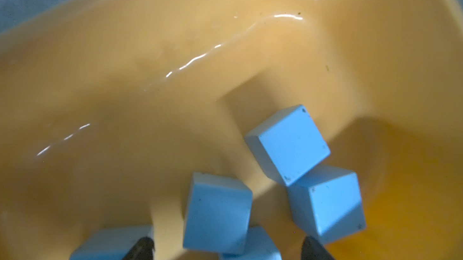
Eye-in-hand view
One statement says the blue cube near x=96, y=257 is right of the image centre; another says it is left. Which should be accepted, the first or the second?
the second
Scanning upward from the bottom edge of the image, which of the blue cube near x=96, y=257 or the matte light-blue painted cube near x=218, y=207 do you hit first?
the blue cube
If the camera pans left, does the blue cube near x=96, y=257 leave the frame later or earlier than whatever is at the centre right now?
later
